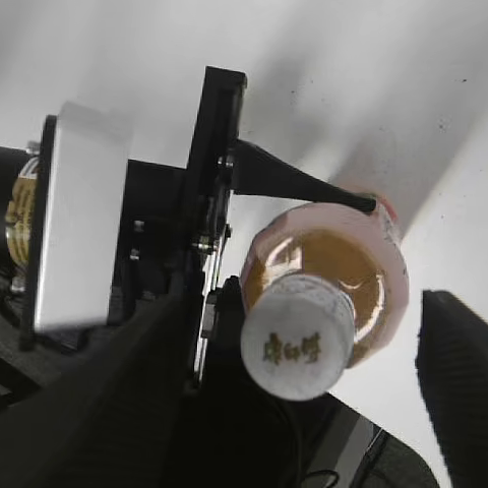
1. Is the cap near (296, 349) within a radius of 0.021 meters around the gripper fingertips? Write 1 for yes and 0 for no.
1
